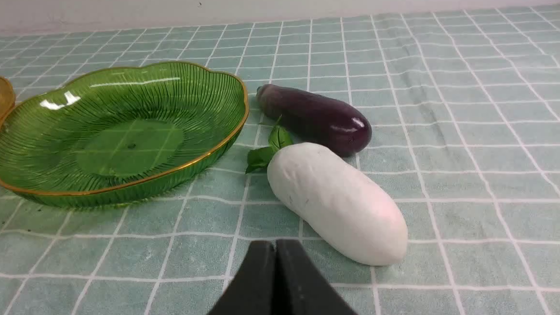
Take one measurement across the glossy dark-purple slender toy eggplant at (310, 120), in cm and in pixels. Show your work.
True size ≈ 4.4 cm
Endpoints: (302, 138), (322, 95)
Apparent size = √((322 − 302)² + (138 − 95)²) = 47 px
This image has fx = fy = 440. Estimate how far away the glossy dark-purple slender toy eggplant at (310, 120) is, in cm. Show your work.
Distance from the camera = focal length × true size / apparent size = 440 × 4.4 / 47 = 41.2 cm
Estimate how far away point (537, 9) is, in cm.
66.3
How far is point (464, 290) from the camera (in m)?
0.27
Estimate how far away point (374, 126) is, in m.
0.44
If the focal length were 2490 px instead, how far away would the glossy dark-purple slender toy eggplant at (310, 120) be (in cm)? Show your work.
Distance from the camera = focal length × true size / apparent size = 2490 × 4.4 / 47 = 233.1 cm
